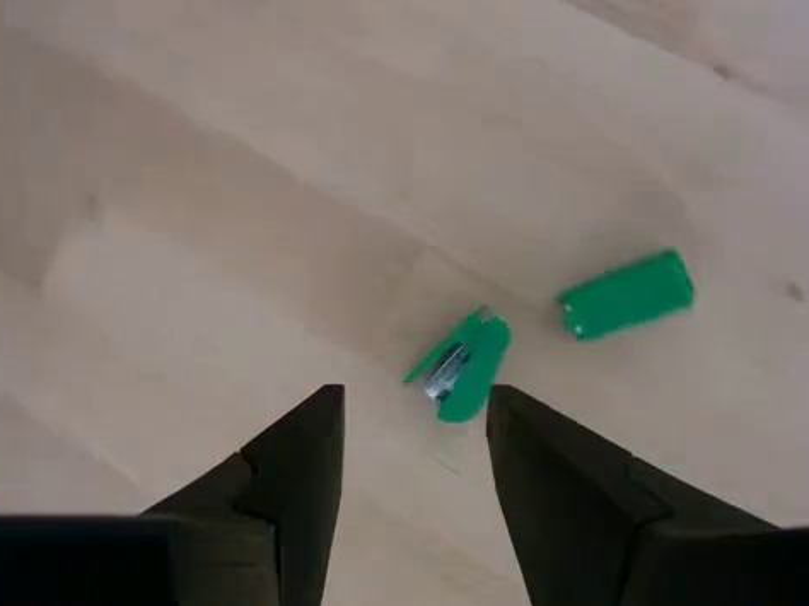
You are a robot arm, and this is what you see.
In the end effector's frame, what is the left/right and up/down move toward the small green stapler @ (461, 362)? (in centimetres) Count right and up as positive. (2.4, -2.7)
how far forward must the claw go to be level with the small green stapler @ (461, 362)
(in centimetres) 8.0
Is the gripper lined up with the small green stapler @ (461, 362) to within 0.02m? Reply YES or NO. NO
